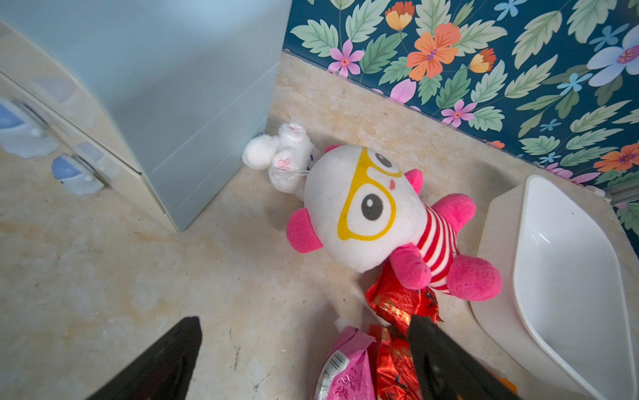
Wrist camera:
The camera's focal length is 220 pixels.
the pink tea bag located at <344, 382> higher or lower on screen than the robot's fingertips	Lower.
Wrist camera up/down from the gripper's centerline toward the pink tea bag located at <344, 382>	Down.
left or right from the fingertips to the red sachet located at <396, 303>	Right.
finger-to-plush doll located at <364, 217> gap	10.9 centimetres.
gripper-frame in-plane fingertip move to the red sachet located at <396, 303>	8.5 centimetres to the right / 9.5 centimetres down.
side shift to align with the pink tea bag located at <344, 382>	2.8 centimetres to the right.
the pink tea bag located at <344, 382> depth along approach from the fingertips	3.3 centimetres.
